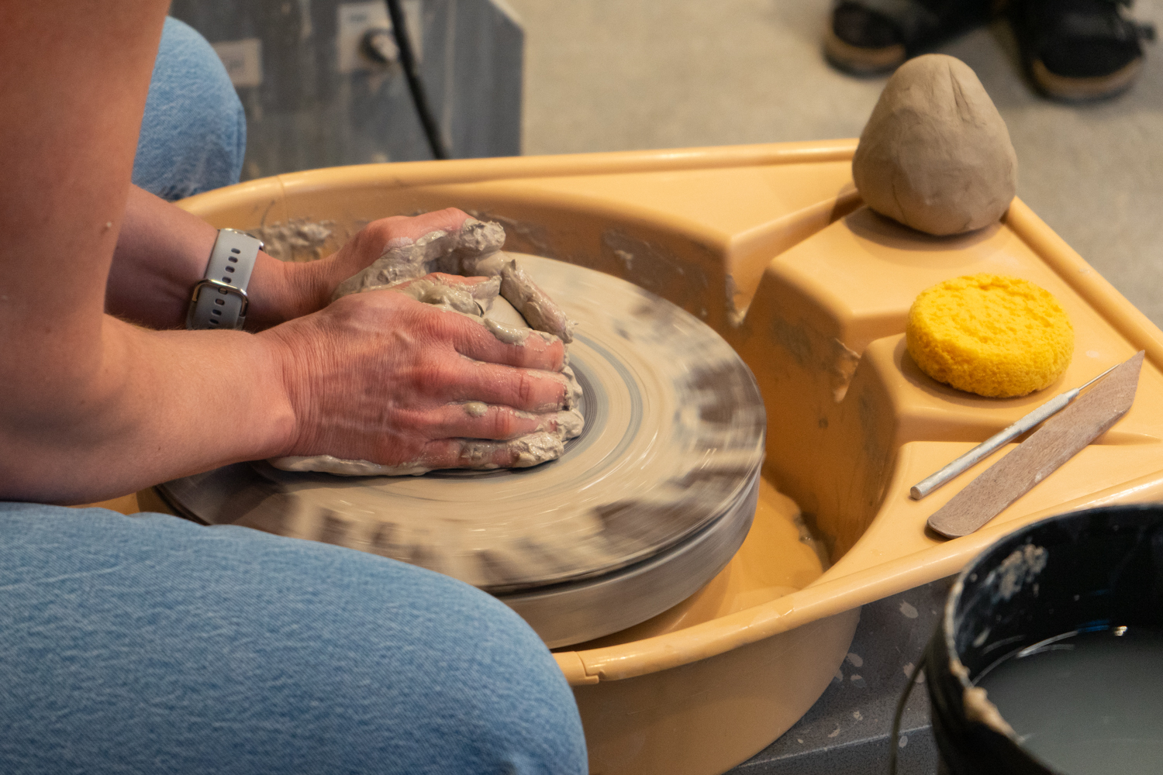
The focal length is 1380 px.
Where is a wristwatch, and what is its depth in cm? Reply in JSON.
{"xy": [225, 283], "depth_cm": 78.3}
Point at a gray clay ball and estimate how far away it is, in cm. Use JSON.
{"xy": [936, 151], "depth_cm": 86.1}
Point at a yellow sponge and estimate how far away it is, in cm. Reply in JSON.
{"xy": [990, 335], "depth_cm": 77.1}
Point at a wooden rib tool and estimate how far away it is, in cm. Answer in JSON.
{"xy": [1041, 452], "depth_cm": 71.9}
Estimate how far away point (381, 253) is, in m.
0.76
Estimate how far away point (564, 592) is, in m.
0.66
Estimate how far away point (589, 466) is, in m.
0.72
